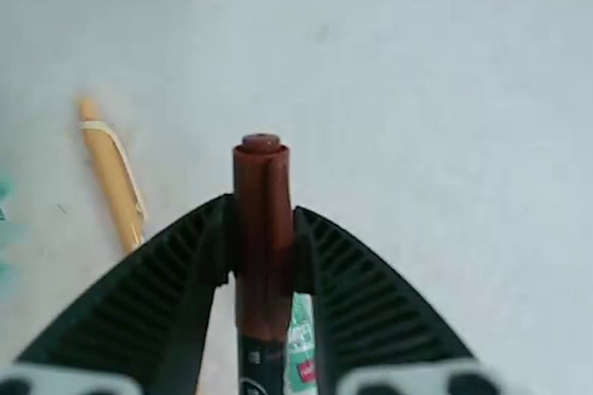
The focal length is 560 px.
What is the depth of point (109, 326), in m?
0.092
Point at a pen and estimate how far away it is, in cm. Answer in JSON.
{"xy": [116, 180], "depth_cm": 24.7}
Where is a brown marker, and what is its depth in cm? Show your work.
Position in the image: (261, 160)
Endpoints: (237, 279), (291, 278)
Span in pixels = √((291 - 237)² + (279 - 278)²) = 54 px
Physical span ≈ 1.3 cm
Depth = focal length × physical span / span in pixels = 560 × 1.3 / 54 = 13.5 cm
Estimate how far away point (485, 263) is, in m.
0.285
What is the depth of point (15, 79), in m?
0.248
